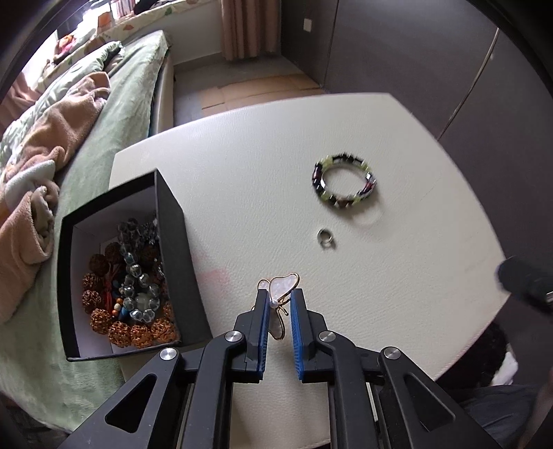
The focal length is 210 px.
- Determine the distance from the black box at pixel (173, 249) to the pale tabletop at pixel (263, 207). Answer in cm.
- About 8.5 centimeters apart.
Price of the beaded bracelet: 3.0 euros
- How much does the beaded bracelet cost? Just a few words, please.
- 3.0 euros
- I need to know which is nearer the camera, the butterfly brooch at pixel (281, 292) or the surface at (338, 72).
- Going with the butterfly brooch at pixel (281, 292).
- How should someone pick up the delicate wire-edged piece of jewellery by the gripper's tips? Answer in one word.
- Gently
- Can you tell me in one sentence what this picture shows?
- A dark gripper reaches over a pale table with a few pieces of jewellery on it and a black-sided box of beaded items, next to what looks like a bed with a green cover and a pink blanket.
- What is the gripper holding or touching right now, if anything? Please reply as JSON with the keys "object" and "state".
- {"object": "small butterfly-like piece of jewellery with gold-coloured wire edges", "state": "at the gripper's tips, apparently touched or held"}
